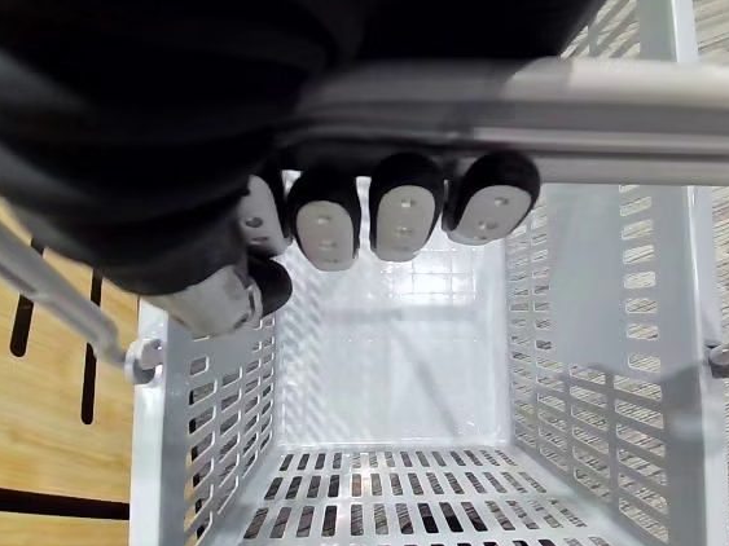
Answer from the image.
Camera-to-basket handle at (518, 97) range? No need to be exact.
Answer:
3 inches
By what amount is the spot at pixel (343, 507) deeper than the spot at pixel (190, 324)? No need to be exact.
Answer:
6 inches
How far is the spot at pixel (427, 467) away from the basket handle at (518, 97)? No need to be exact.
Answer:
12 inches
